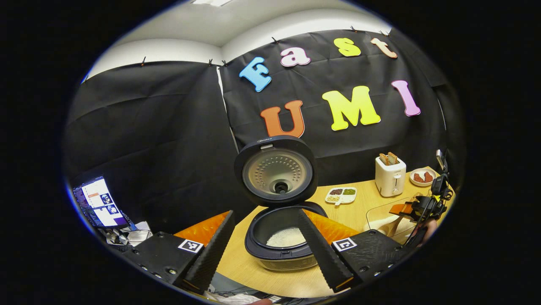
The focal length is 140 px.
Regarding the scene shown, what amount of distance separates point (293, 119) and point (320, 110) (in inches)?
7.30

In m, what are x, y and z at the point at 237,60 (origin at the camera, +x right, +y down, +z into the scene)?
(-0.288, -0.983, 0.948)

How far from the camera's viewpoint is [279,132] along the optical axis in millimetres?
906

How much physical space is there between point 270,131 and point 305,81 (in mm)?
480

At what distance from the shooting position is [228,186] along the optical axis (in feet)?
3.228

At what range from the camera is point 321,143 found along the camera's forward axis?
0.789 metres

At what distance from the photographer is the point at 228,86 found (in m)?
1.018

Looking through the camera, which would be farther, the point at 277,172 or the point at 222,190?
the point at 222,190

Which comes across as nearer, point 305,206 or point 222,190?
point 305,206

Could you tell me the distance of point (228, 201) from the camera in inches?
37.74

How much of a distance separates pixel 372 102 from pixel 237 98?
1.008m

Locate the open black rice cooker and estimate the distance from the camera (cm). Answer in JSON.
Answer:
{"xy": [281, 237], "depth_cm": 35.4}

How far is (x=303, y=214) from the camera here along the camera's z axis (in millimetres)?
128

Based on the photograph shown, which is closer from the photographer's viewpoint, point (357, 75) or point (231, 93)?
point (357, 75)

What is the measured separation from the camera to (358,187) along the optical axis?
1.851 feet

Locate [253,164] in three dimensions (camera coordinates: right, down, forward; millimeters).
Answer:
(-39, 33, 353)

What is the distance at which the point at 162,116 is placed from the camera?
2.084 ft

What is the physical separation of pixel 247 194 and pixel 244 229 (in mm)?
293
